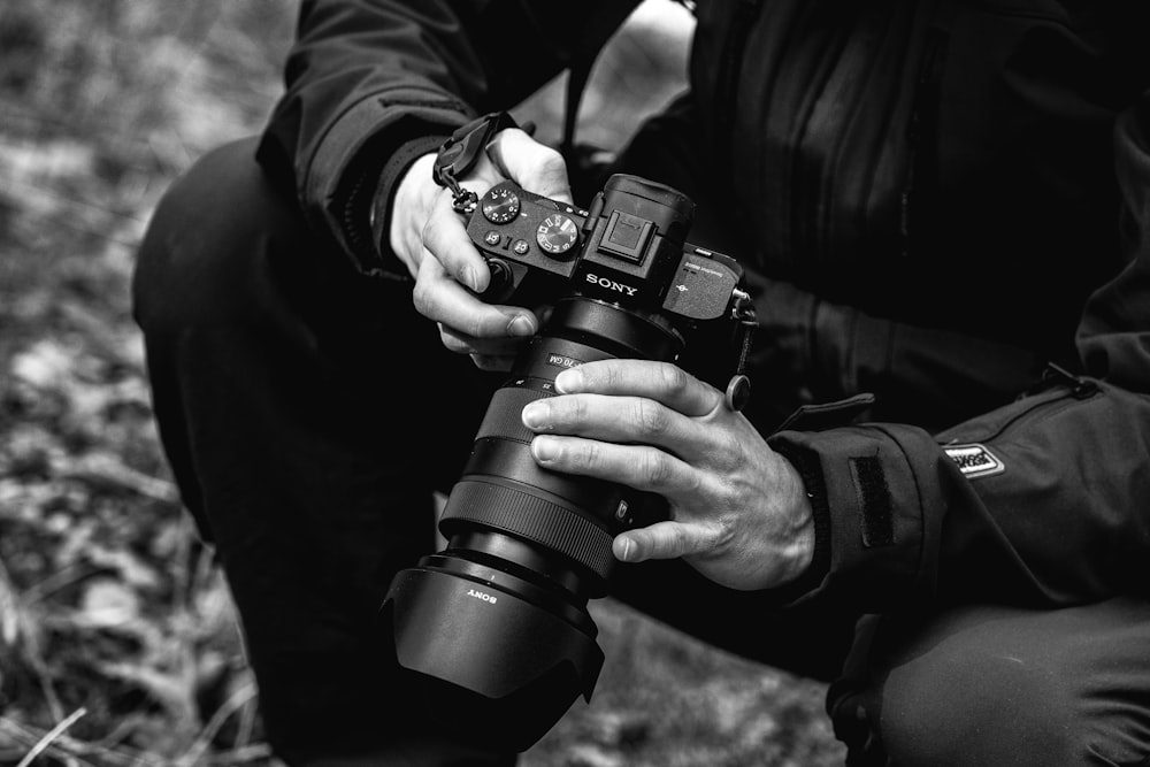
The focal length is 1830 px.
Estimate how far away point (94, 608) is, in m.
1.218
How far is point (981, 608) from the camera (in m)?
0.897
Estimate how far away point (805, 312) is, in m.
1.043
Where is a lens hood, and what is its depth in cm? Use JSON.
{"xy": [489, 651], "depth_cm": 80.6}
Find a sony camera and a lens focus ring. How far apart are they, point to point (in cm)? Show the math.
Sony camera: pixel (524, 511), depth ≈ 82.4 cm
Lens focus ring: pixel (531, 521), depth ≈ 82.4 cm
Offset in the image plane ≈ 0.6 cm
Depth offset = 82.4 - 82.4 = 0.0 cm
Straight-line distance = √(offset in the image plane² + depth offset²) = √(0.6² + 0.0²) = 0.6 cm
